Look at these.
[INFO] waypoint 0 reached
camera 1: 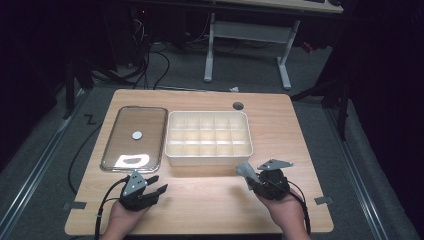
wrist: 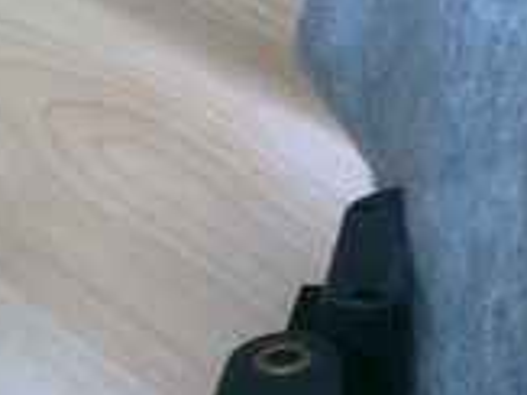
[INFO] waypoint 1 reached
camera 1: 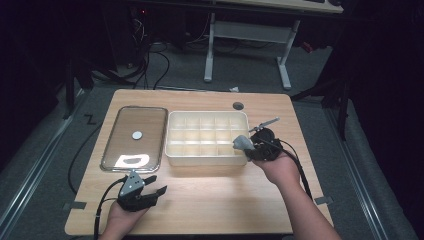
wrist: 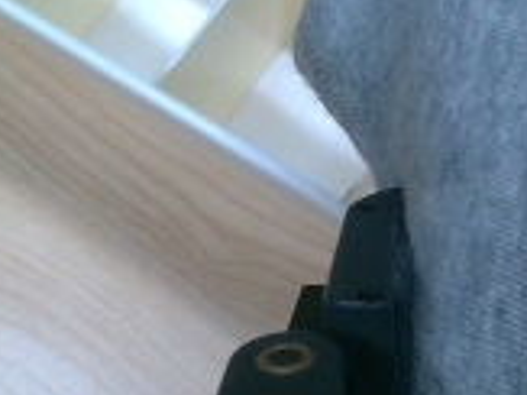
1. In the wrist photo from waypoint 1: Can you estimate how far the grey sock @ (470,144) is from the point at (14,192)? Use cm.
It's about 19.3cm.
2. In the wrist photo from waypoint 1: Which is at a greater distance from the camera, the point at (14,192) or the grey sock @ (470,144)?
The point at (14,192) is the more distant one.
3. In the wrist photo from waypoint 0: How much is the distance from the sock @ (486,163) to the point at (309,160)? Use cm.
Close to 12.2cm.
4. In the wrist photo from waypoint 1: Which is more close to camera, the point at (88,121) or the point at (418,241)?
I'd say the point at (418,241).
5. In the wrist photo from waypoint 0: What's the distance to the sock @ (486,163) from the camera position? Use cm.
About 8.0cm.
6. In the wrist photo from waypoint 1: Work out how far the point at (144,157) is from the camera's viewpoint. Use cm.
The depth is 24.0cm.
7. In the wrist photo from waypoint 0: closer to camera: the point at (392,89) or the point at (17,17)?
The point at (392,89), I think.
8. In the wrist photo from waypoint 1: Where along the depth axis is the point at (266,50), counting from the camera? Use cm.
The depth is 23.1cm.
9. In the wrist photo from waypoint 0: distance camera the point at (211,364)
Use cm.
18.3cm, roughly.
